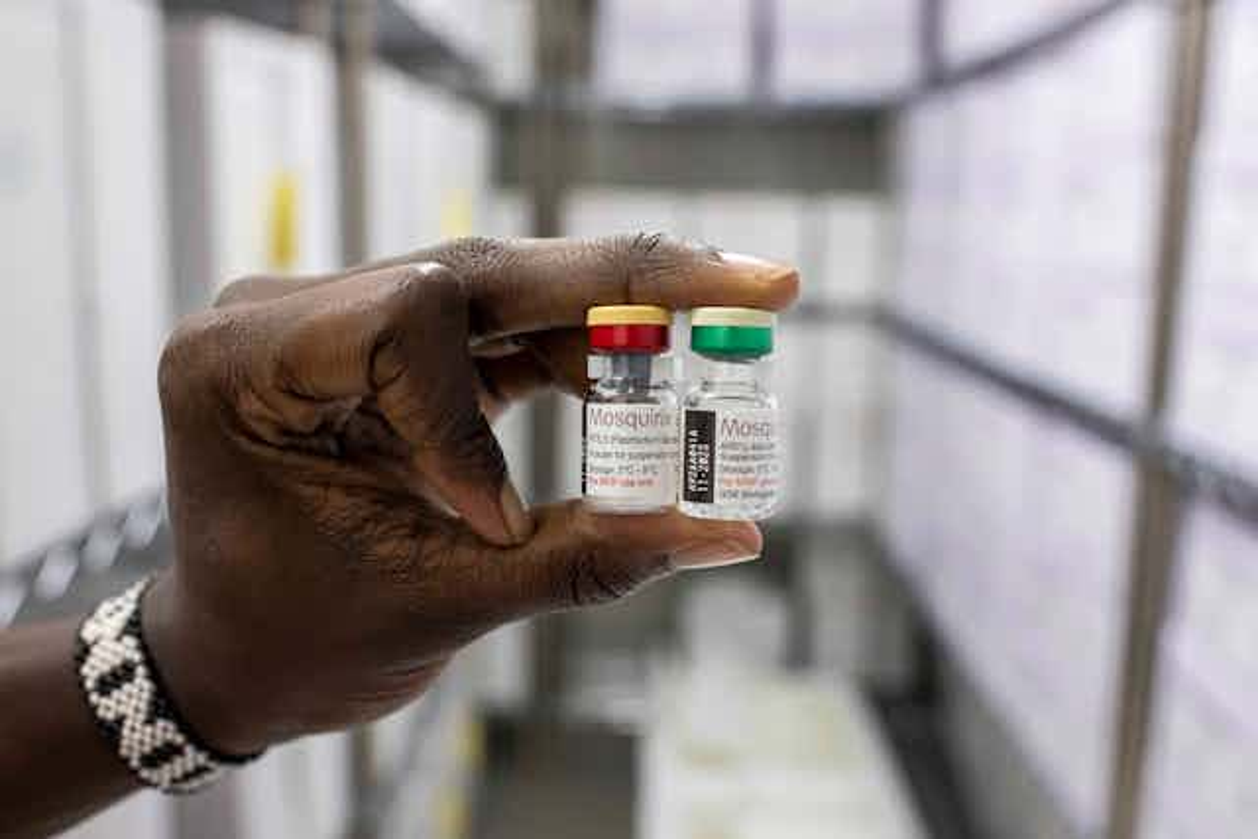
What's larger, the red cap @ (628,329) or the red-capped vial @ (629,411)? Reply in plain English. Of the red cap @ (628,329) and the red-capped vial @ (629,411), the object with the longer maximum extent is the red-capped vial.
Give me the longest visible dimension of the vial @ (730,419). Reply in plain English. From one end to the other, the vial @ (730,419) is roughly 0.040 m.
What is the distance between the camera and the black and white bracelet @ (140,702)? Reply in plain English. The scene depth at the black and white bracelet @ (140,702) is 0.345 m.
